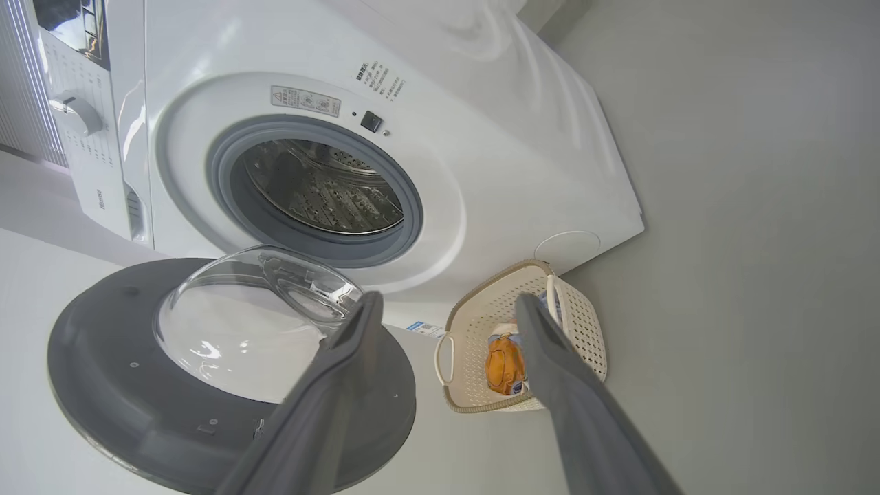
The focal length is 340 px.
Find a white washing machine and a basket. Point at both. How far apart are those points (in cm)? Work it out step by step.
White washing machine: at (371, 133), depth ≈ 44.1 cm
Basket: at (484, 310), depth ≈ 73.2 cm
Difference across the image ≈ 32.2 cm
Depth difference = 73.2 − 44.1 = 29.1 cm
Distance = √(difference across the image² + depth difference²) = √(32.2² + 29.1²) = 43.4 cm
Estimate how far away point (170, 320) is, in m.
0.39
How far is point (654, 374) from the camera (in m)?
0.49
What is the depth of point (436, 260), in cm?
67.2
